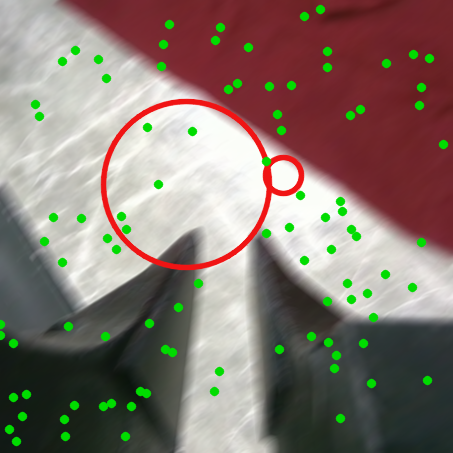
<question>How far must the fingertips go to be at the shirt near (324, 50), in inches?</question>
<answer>7.0</answer>
